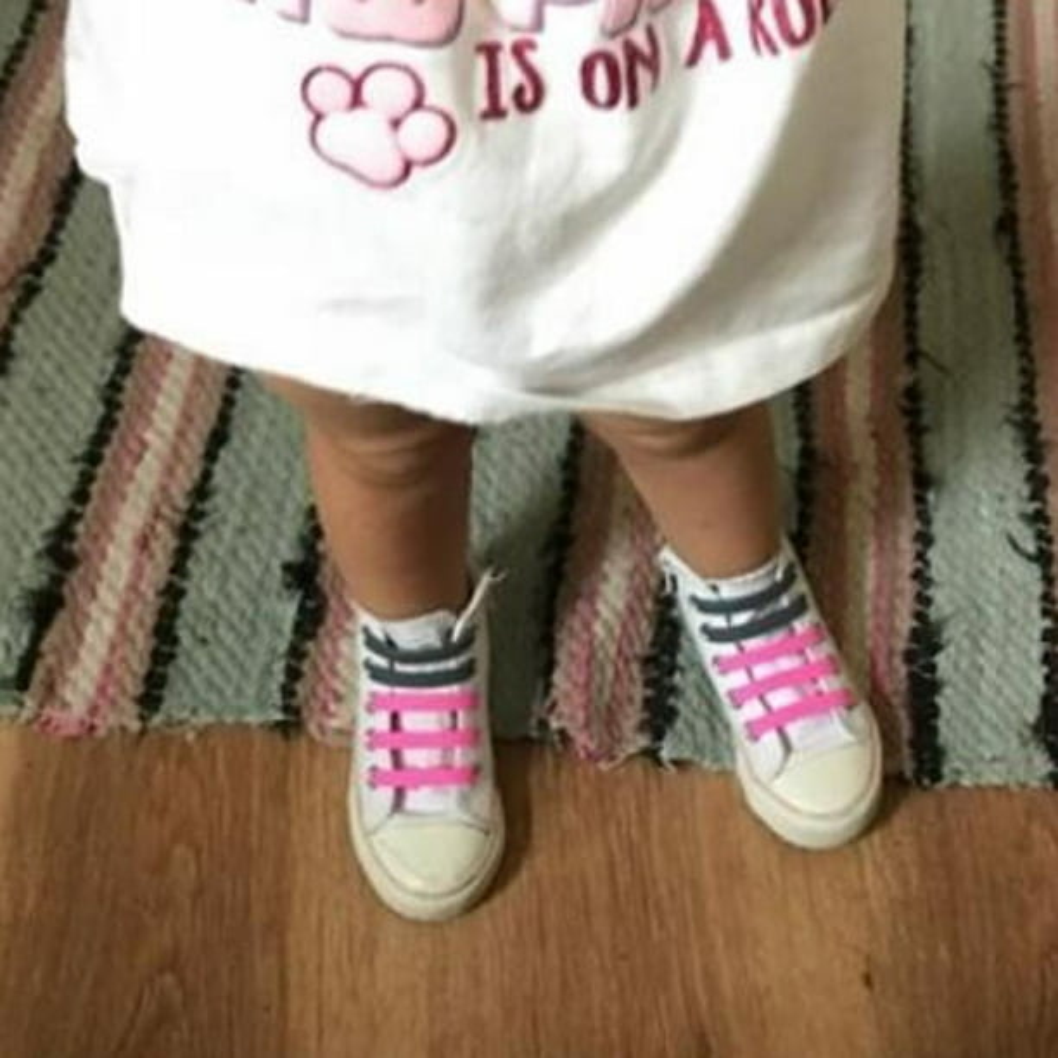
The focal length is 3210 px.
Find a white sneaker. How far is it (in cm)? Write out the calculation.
Position in the image: (426, 761)
Opposite edges: (426, 616), (426, 920)
Size in the image = 920 − 616 = 304 px
Actual size ≈ 13.6 cm
Distance from the camera = focal length × actual size ÷ size in the image = 3210 × 13.6 ÷ 304 = 143.6 cm
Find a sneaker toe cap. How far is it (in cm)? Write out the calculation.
Position in the image: (433, 856)
Opposite edges: (376, 856), (488, 854)
Size in the image = √((488 − 376)² + (856 − 854)²) = 112 px
Actual size ≈ 5.0 cm
Distance from the camera = focal length × actual size ÷ size in the image = 3210 × 5.0 ÷ 112 = 143.3 cm
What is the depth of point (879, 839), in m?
1.436
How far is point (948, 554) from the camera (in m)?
1.521
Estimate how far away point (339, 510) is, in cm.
135.9
